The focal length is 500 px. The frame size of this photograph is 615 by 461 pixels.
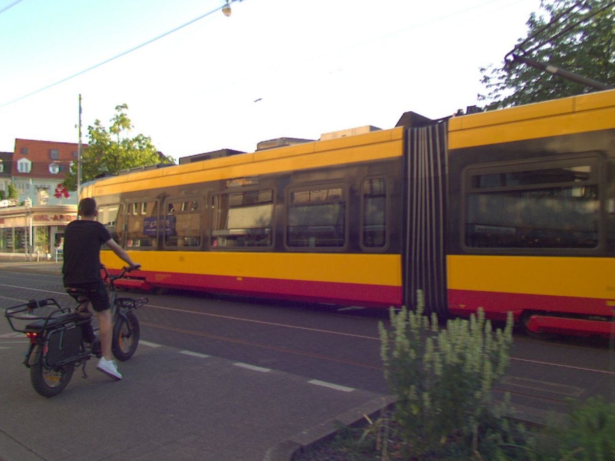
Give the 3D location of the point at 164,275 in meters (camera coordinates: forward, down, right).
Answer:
(12.36, 1.09, -3.56)

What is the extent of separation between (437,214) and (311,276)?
2.66 metres

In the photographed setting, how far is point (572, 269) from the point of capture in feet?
21.7

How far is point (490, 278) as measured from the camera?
287 inches

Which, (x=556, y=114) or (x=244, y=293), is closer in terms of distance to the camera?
(x=556, y=114)

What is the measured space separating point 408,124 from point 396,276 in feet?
7.97

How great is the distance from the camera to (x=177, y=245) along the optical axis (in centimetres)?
1190

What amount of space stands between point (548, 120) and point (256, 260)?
5.88 m

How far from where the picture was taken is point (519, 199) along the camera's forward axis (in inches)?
354

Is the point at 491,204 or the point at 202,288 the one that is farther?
the point at 202,288

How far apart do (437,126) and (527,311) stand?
3.05 meters

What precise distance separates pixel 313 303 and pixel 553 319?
5.18 metres

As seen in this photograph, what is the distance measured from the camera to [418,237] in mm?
8092

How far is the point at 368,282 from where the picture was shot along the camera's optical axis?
8583 mm

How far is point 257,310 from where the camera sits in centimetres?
985

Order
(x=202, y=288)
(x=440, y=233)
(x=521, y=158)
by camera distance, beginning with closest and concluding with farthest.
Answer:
(x=521, y=158) < (x=440, y=233) < (x=202, y=288)

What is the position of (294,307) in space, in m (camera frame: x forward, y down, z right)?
(10.26, 1.54, -0.27)

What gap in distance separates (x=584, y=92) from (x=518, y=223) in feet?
8.34

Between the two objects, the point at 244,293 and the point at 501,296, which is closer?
the point at 501,296

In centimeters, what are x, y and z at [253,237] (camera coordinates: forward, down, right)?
(1143, 16, -123)

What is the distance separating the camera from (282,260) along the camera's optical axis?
9.86 meters

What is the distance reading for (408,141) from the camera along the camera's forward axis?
8.20 m

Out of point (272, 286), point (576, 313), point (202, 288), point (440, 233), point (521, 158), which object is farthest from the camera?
point (202, 288)
